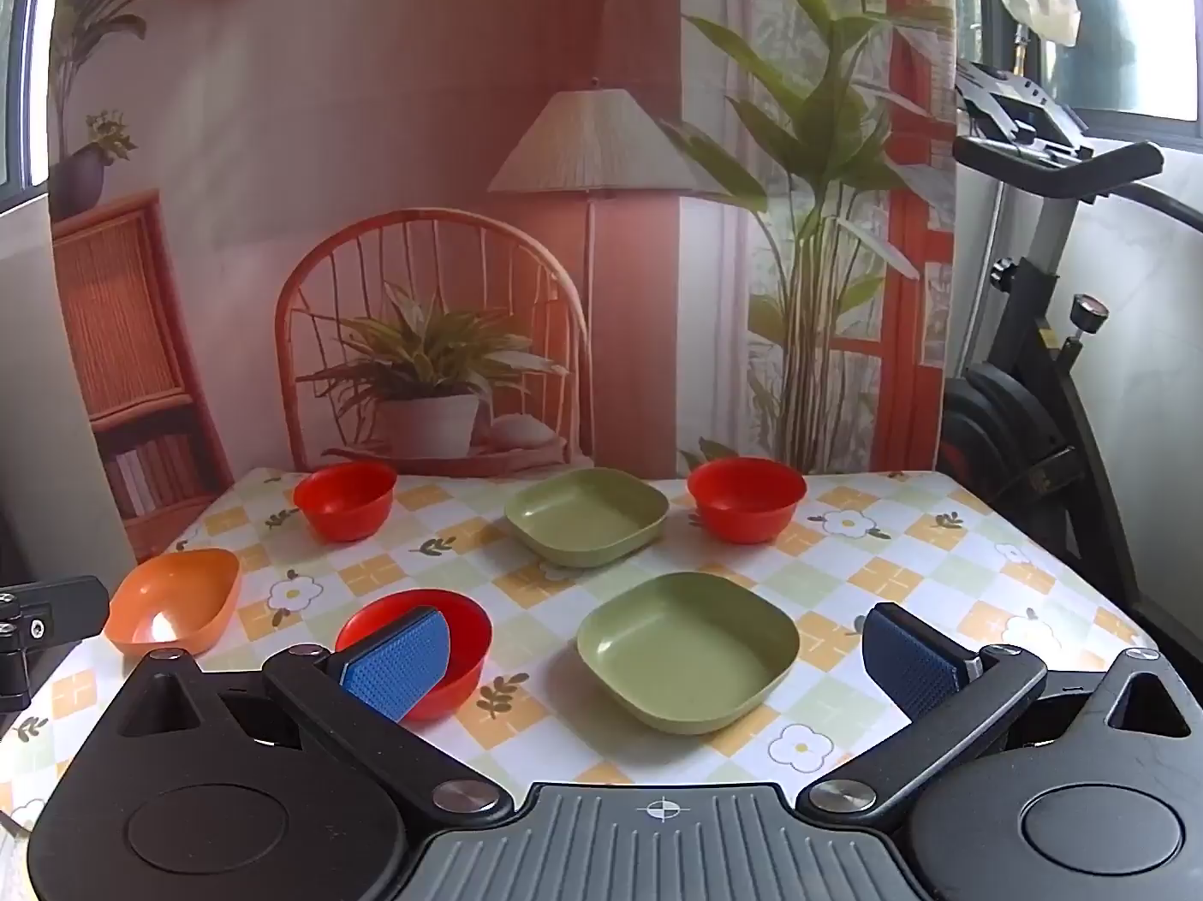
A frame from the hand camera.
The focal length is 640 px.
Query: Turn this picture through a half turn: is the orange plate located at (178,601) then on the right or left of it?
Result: right
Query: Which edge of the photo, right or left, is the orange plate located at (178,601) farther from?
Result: right
